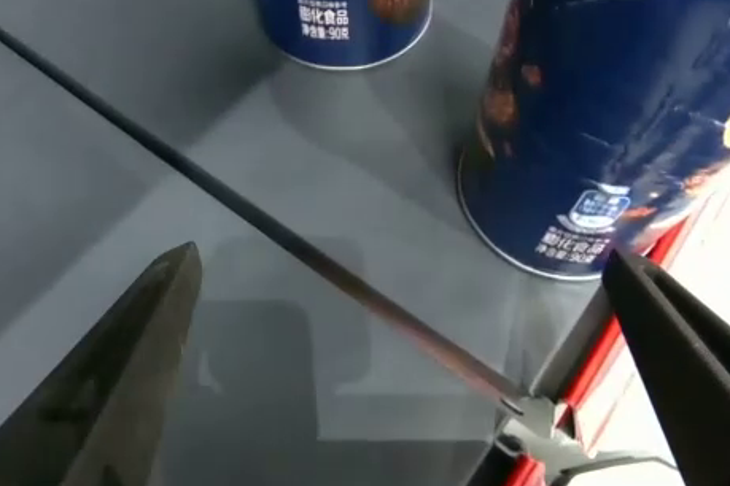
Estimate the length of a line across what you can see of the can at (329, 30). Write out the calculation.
Actual size ~ 5.9 cm
Edges: (266, 30), (423, 30)
Size in pixels = 423 - 266 = 157 px
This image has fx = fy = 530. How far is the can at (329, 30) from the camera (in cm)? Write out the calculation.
Distance = focal length * actual size / size in pixels = 530 * 5.9 / 157 = 19.9 cm
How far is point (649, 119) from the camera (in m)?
0.106
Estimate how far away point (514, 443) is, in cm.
14.5
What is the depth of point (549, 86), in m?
0.112
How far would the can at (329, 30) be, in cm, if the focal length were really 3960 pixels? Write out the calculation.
Distance = focal length * actual size / size in pixels = 3960 * 5.9 / 157 = 148.8 cm
